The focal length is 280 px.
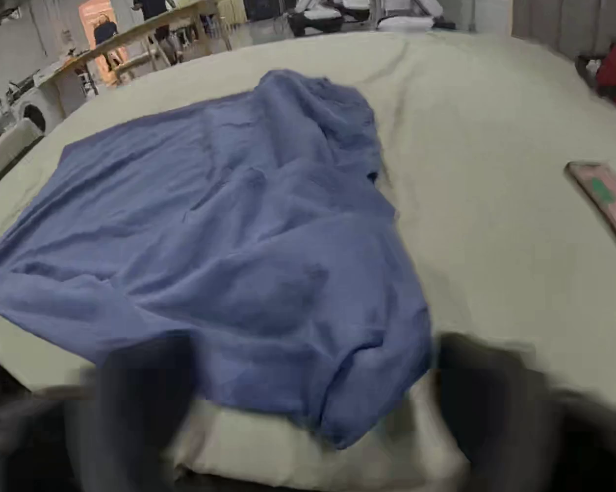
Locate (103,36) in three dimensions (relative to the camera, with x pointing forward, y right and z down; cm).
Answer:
(153.4, -186.8, -177.5)

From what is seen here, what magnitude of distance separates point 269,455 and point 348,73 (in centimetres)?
54.1

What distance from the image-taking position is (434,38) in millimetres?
629

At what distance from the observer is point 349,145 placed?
0.870 ft

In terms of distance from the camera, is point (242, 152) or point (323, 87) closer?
point (242, 152)

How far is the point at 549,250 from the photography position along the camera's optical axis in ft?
0.511

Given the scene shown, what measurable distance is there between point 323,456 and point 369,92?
1.393ft

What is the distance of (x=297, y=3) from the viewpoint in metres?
2.630

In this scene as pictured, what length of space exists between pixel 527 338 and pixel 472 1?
353.5 cm

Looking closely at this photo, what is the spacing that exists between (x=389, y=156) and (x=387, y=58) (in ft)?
1.350

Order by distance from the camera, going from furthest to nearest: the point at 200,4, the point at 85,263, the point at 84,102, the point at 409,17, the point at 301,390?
1. the point at 84,102
2. the point at 409,17
3. the point at 200,4
4. the point at 85,263
5. the point at 301,390

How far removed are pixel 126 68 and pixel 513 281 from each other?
3531 mm

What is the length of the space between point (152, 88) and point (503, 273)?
96.2cm

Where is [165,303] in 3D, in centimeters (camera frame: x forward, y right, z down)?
(14.2, -7.9, 3.4)

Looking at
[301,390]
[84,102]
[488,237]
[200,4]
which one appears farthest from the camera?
[84,102]

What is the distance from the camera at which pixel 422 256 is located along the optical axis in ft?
0.583

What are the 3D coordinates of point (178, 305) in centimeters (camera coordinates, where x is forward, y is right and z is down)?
(15.0, -7.5, 3.6)

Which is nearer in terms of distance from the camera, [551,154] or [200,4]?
[551,154]

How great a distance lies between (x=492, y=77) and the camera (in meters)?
0.373

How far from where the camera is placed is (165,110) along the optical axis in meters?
0.484

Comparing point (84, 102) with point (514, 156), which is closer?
point (514, 156)

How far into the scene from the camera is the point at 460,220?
19.0cm

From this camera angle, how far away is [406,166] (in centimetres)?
23.9
